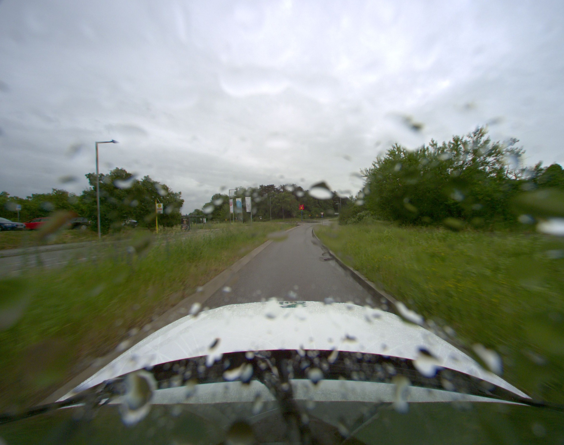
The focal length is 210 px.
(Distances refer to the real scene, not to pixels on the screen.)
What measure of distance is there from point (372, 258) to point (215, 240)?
6.06 meters

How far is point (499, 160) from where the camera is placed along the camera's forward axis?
12280mm

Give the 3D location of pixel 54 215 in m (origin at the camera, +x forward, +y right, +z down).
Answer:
(28.76, -31.52, -0.81)

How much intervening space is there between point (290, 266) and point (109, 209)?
20.5 meters

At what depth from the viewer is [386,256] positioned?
6.18 meters

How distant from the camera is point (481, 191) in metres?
9.33

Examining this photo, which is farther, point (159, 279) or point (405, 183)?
point (405, 183)

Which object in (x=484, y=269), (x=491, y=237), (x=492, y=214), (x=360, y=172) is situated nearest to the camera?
(x=484, y=269)

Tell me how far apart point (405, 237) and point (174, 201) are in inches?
1095

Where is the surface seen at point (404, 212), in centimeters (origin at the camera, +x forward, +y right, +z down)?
(1779, 1002, -71)

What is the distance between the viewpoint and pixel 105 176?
64.6ft

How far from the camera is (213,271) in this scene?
5771 mm

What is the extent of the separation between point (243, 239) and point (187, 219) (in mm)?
24220

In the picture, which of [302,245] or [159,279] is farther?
[302,245]

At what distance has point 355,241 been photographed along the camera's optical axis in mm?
8842

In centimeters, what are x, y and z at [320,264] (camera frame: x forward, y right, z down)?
(750, 123, 153)

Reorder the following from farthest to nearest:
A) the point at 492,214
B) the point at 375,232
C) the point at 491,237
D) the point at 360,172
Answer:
the point at 360,172 > the point at 492,214 > the point at 375,232 > the point at 491,237

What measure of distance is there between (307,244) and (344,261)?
6.74 m

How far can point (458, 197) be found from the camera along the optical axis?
477 inches

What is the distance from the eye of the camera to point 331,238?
1251 centimetres

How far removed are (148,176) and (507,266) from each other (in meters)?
31.3

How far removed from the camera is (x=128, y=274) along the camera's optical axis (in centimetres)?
426

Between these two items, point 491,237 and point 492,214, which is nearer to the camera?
point 491,237
